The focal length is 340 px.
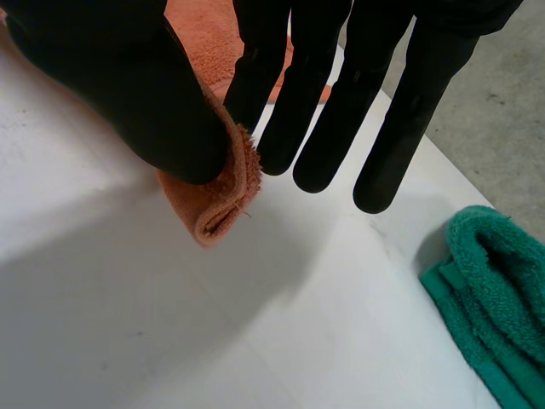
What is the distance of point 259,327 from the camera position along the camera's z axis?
0.495 feet

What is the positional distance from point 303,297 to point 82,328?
10.5 centimetres

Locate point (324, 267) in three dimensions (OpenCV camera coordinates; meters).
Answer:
(0.033, 0.039, 0.201)

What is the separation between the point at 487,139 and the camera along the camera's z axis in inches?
21.15

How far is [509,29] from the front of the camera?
1.559 ft

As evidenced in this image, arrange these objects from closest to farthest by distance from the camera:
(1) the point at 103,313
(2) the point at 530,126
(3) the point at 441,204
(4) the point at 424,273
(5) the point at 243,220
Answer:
(1) the point at 103,313
(5) the point at 243,220
(4) the point at 424,273
(3) the point at 441,204
(2) the point at 530,126

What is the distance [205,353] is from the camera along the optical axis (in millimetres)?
130

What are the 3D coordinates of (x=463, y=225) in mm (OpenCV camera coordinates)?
(126, 15, 215)

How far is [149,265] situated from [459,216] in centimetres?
22.2

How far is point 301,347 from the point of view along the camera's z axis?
0.159m

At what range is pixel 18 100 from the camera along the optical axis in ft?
0.478

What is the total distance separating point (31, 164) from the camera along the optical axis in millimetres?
133

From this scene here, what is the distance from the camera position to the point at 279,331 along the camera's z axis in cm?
15.7

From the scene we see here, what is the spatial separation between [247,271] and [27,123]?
11.7 cm

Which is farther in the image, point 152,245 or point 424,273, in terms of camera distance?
point 424,273

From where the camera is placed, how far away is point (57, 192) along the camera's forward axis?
0.434 feet

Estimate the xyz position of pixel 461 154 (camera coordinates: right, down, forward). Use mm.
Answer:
(326, -80, 565)

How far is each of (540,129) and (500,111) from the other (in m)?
0.060

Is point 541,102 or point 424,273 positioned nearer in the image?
point 424,273

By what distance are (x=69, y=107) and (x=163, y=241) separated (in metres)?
0.080

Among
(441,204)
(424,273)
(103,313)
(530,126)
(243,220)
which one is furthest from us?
(530,126)

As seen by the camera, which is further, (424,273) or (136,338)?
(424,273)

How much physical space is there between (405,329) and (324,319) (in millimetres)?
70
